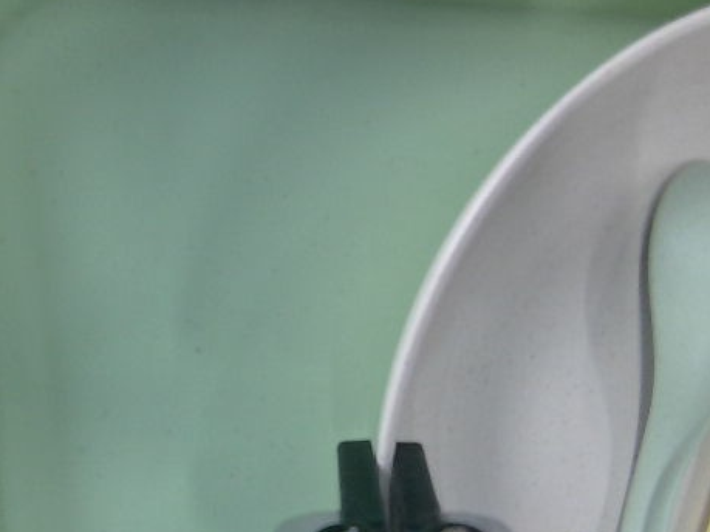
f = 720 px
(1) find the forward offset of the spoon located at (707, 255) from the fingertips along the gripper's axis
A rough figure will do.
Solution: approximately 4 cm
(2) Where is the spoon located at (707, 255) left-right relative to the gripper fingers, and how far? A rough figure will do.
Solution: 8 cm to the right
